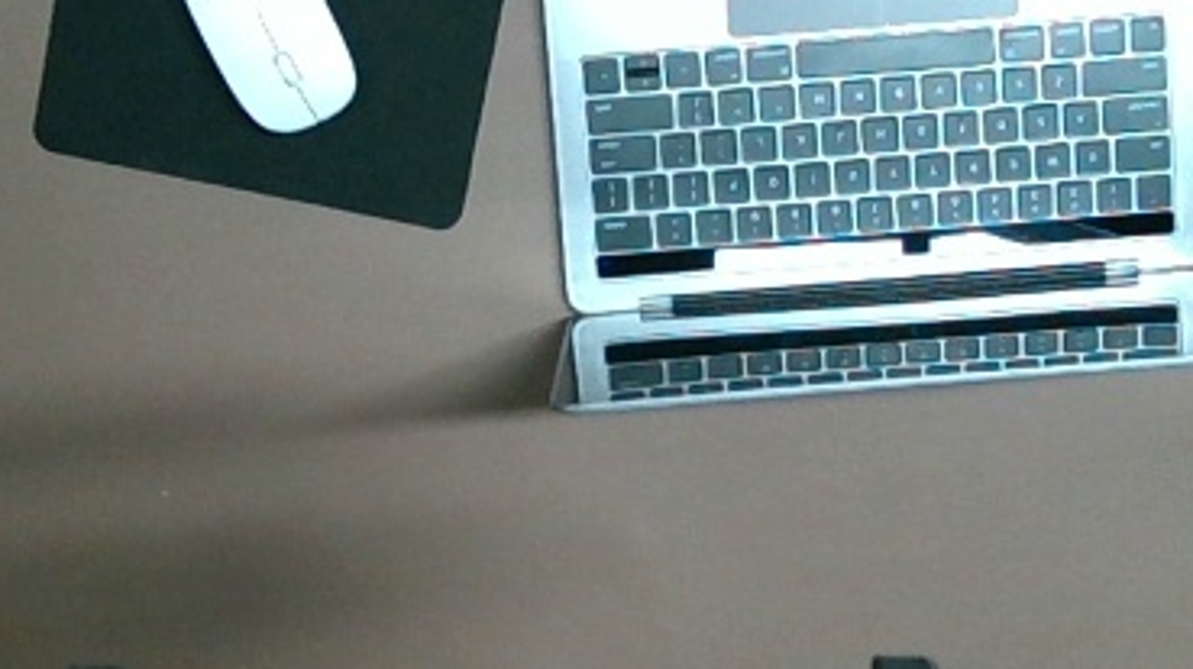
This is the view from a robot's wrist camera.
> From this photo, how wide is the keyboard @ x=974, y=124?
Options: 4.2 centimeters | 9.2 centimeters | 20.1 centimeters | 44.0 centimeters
9.2 centimeters
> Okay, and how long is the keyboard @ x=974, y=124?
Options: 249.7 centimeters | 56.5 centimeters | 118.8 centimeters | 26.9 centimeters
26.9 centimeters
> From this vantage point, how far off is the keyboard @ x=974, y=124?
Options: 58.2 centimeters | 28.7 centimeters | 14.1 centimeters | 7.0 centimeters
58.2 centimeters
